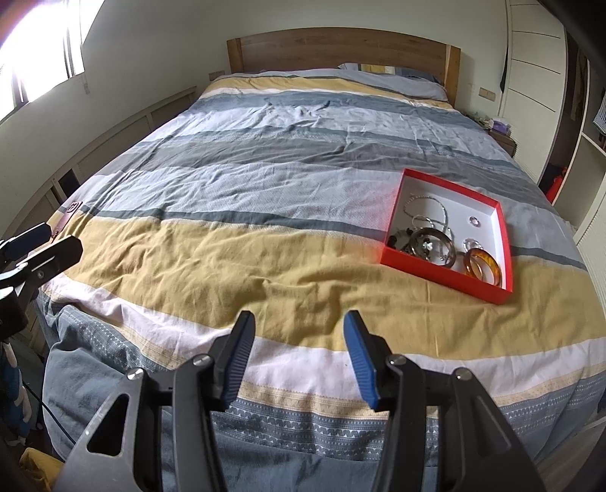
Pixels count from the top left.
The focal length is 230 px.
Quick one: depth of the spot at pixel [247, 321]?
10.8cm
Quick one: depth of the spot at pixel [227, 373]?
7.1cm
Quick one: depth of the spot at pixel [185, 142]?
66.1cm
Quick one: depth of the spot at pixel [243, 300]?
27.0cm
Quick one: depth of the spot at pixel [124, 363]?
20.8cm
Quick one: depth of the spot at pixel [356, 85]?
110.5cm
